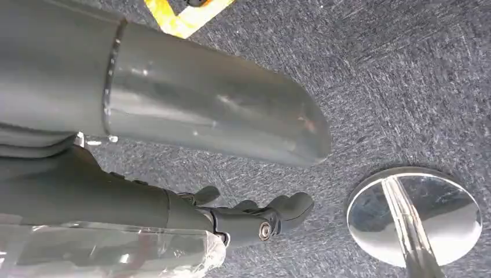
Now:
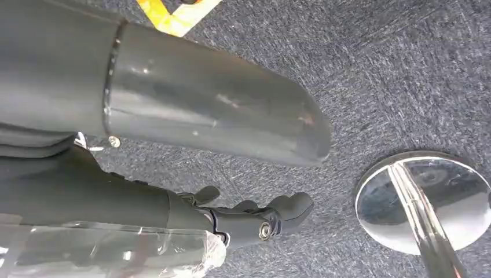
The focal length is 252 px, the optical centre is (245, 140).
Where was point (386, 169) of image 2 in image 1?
[380, 183]
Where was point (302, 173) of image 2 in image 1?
[297, 180]
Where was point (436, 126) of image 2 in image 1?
[430, 144]
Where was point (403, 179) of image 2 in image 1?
[395, 193]
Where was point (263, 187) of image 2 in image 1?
[257, 191]
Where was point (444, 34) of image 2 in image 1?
[444, 55]
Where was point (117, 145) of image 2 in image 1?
[115, 140]
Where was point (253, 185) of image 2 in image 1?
[248, 188]
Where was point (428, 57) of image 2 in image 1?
[427, 76]
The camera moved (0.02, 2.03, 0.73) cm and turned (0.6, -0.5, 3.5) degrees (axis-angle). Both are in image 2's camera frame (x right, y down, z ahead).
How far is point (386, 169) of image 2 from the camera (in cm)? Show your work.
Match in image 1: (380, 183)
Lens distortion: small
With the camera's turn undone = (380, 183) rotated by (-0.6, 0.5, -3.5) degrees = (386, 177)
Disparity in y = 177 - 169 = 8 px, too small to triangulate
Depth by eye: about 61.2 cm
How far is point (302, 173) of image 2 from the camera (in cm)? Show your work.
Match in image 1: (297, 180)
Lens distortion: small
With the camera's turn undone = (297, 180) rotated by (-0.6, 0.5, -3.5) degrees = (302, 179)
Disparity in y = 179 - 173 = 6 px, too small to triangulate
Depth by eye: about 72.5 cm
